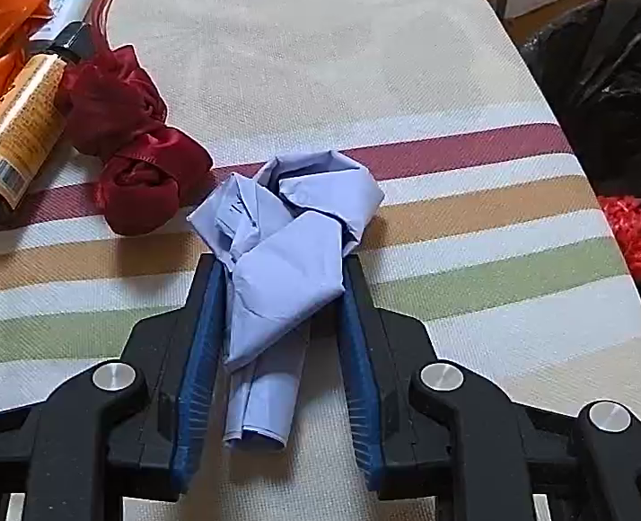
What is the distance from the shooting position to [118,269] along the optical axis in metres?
0.14

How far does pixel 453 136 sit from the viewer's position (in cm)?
15.7

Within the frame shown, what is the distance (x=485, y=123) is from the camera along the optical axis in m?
0.16

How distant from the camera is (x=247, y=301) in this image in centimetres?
11.0

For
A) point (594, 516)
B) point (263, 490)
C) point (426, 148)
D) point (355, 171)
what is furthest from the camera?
point (426, 148)

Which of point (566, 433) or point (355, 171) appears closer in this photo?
point (566, 433)

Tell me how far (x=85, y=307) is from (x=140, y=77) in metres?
0.07

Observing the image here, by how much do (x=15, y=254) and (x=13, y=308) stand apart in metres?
0.02

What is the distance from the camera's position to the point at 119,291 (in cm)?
13.4

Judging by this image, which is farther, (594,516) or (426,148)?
(426,148)

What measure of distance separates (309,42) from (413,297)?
0.10 meters

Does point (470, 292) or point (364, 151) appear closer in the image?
point (470, 292)

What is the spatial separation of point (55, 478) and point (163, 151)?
3.64 inches

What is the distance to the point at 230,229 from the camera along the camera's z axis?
0.12 m

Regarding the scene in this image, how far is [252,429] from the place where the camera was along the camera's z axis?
0.10 meters

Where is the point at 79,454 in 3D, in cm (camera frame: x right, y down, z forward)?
(-3.1, 2.7, 6.6)

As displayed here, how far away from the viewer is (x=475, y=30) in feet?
0.59

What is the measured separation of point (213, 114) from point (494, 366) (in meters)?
0.11

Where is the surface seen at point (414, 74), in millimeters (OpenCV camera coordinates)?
(31, -59, 169)

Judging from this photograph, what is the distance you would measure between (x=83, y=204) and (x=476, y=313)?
10.9cm

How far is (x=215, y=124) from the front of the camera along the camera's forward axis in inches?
6.34

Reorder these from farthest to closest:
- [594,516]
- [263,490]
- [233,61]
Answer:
1. [233,61]
2. [263,490]
3. [594,516]

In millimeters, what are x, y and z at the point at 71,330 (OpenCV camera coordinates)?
(-61, 20, 129)
